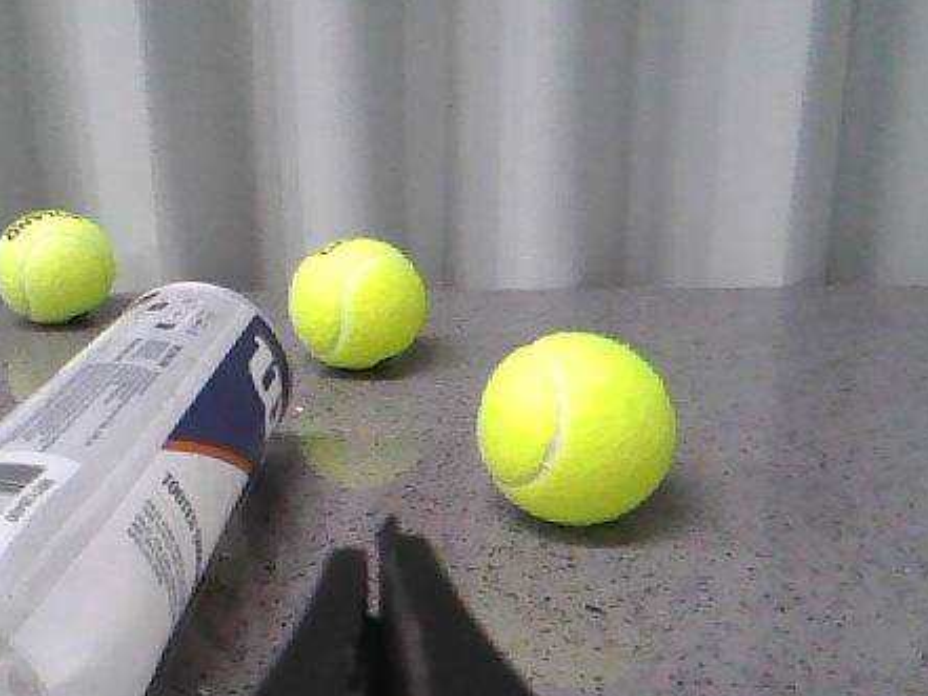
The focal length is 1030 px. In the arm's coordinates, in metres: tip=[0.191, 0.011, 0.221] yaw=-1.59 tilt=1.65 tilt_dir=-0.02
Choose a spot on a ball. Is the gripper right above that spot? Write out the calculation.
Ball: pixel (575, 430)
Where the gripper would land: below the image
Offset right in the image ≈ 0.062 m
Offset up in the image ≈ 0.208 m
Image right, in the arm's axes = (cos(yaw), sin(yaw)) = (cos(-1.59), sin(-1.59)) = (-0.019, -1.000)
Image up, in the arm's axes = (-sin(yaw), cos(yaw)) = (1.000, -0.019)
Move = offset right · image right + offset up · image up = 0.062 · (-0.019, -1.000) + 0.208 · (1.000, -0.019) = (0.207, -0.066) m
New position = tip + move = (0.191, 0.011) + (0.207, -0.066) = (0.398, -0.055) m
Length of the move = √(0.207² + (-0.066)²) = 0.217 m
Lined up (within 0.02 m)? 0.217 ≥ 0.02, so no
